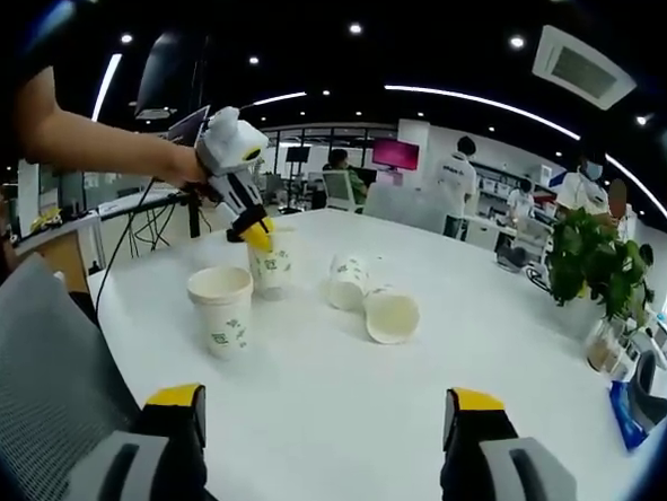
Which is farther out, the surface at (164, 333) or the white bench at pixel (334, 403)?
The surface at (164, 333)

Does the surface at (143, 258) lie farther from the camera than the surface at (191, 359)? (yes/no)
Yes

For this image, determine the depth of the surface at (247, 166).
Approx. 12.4 inches

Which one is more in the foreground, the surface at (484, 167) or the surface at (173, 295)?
The surface at (173, 295)

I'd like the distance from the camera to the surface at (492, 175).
Approx. 146.1 inches

